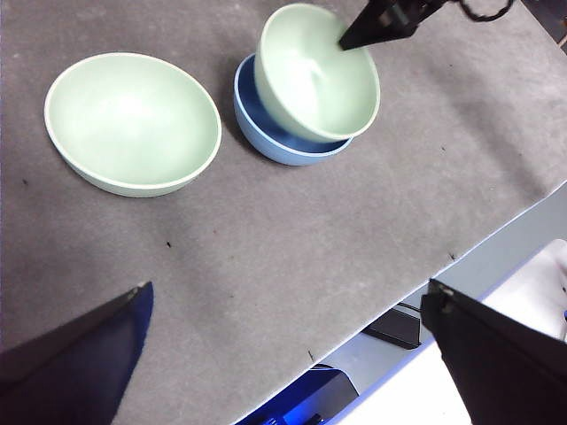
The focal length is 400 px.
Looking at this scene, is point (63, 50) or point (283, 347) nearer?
point (283, 347)

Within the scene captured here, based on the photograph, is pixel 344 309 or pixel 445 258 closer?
pixel 344 309

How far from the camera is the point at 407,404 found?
0.384 m

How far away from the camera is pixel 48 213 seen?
329mm

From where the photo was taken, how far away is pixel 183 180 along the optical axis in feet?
1.061

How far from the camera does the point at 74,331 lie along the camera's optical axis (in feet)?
0.315

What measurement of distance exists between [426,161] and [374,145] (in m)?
0.080

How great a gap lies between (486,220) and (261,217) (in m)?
0.311

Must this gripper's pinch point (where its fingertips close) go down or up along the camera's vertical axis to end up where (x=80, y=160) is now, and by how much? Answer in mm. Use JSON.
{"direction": "up", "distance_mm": 71}

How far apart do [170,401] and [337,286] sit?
18.1 centimetres

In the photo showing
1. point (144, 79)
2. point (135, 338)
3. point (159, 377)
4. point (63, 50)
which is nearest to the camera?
point (135, 338)

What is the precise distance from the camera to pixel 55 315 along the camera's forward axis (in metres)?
0.298

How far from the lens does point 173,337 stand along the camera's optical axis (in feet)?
1.060

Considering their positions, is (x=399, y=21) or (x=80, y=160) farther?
(x=399, y=21)

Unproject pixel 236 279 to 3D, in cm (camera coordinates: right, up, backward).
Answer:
(-4.9, -6.0, -36.4)

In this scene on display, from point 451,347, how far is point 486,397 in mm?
17

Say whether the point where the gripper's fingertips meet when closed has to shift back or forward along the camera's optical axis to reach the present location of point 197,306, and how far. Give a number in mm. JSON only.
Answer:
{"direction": "forward", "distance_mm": 208}

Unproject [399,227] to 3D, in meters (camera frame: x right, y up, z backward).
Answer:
(0.126, -0.017, -0.465)

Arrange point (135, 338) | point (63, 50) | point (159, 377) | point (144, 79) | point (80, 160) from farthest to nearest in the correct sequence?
point (63, 50)
point (144, 79)
point (80, 160)
point (159, 377)
point (135, 338)

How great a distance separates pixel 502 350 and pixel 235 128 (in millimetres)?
384

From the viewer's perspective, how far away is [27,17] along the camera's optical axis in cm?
40.3

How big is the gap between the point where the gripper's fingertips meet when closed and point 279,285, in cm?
24.8

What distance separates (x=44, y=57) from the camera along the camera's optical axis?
0.391 m

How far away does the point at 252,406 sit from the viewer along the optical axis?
0.323 meters

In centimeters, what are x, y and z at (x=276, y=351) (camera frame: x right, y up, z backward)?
(-1.1, -12.0, -35.0)

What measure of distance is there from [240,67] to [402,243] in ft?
0.849

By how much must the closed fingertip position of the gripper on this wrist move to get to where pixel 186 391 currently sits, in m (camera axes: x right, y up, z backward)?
(-0.079, -0.111, -0.178)
